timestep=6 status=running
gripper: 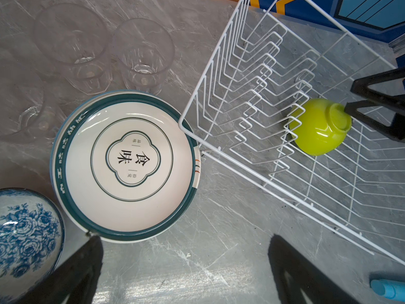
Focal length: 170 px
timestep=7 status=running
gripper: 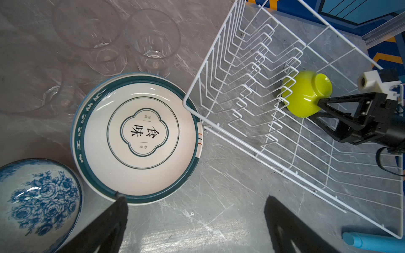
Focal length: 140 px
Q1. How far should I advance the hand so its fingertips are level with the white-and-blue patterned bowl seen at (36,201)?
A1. That'd be 0.083 m.

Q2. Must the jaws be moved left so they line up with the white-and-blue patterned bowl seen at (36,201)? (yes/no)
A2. yes

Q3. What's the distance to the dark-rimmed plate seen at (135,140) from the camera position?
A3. It's roughly 0.240 m from the lens.

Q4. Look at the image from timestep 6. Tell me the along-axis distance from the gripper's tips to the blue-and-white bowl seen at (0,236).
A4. About 0.092 m along the axis.

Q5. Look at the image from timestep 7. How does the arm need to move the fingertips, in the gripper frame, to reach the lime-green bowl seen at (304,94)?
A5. It's 0.243 m to the right, 0.002 m up and 0.246 m forward.

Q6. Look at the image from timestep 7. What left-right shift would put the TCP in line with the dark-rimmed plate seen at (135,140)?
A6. It comes to 0.102 m to the left.

